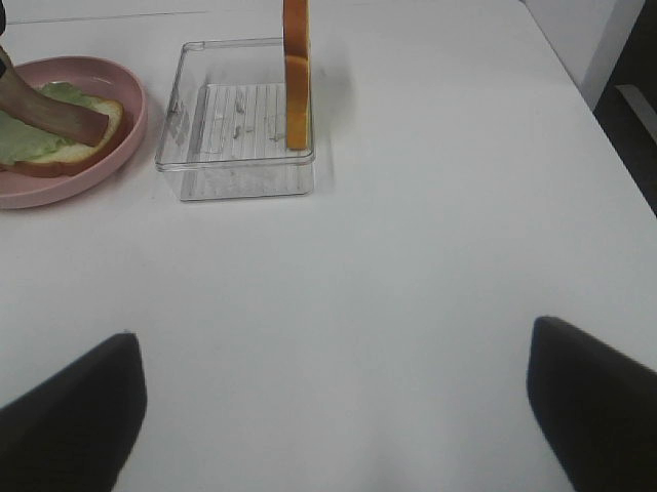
For alignment with the slice @ (295, 72), how should the TCP move across and up or down in its own frame?
It needs 21 mm left and 41 mm up.

What is the projected distance from the fingertips to the slice @ (295, 72) along the approach direction?
Still 345 mm.

